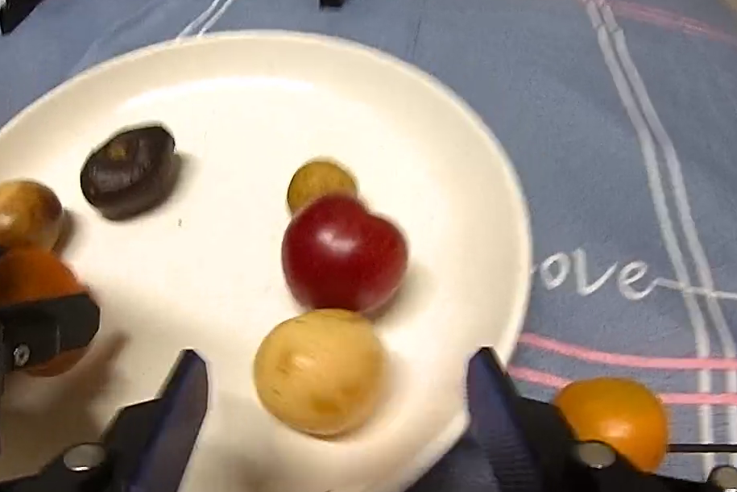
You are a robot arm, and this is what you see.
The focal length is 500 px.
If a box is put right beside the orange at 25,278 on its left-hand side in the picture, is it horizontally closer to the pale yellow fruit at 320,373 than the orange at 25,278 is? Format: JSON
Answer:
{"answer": "no"}
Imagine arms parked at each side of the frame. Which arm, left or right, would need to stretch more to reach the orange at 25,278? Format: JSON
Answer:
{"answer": "right"}
